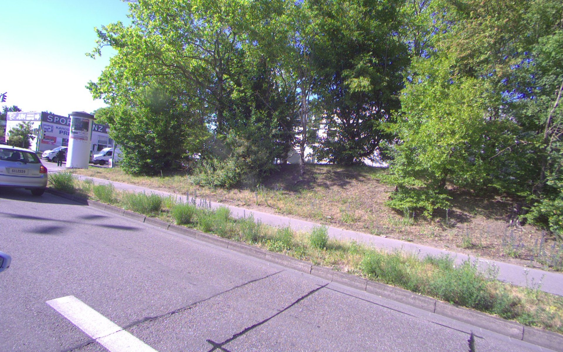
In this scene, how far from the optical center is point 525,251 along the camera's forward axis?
7544 mm

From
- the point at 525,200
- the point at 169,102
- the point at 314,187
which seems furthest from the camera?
the point at 169,102

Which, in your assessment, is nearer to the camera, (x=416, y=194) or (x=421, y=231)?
(x=421, y=231)

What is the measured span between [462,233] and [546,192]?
4.02 metres

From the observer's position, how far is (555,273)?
21.8 ft

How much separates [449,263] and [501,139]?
16.3 ft

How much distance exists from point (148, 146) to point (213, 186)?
6.30 m

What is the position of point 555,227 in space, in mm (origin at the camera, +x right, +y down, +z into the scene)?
(7053, 1091, 7477)

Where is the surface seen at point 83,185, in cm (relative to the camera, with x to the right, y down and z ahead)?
(-831, 8, 1205)

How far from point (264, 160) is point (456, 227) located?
8092 millimetres

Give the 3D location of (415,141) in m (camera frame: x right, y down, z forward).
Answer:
(4.28, -1.32, 9.34)

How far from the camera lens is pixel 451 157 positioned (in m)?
10.1

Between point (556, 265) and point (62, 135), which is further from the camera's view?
point (62, 135)

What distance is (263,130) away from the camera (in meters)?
15.5

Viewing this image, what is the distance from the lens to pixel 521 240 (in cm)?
810

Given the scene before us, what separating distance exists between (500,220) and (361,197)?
4546 millimetres

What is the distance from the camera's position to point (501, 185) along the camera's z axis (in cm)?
850

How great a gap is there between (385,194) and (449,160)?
10.4ft

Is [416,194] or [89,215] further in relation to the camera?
[416,194]

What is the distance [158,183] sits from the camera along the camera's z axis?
49.0 feet

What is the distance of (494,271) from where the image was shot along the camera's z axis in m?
5.27

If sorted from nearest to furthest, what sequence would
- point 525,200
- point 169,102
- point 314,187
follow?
point 525,200, point 314,187, point 169,102

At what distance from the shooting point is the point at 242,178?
13.9 meters
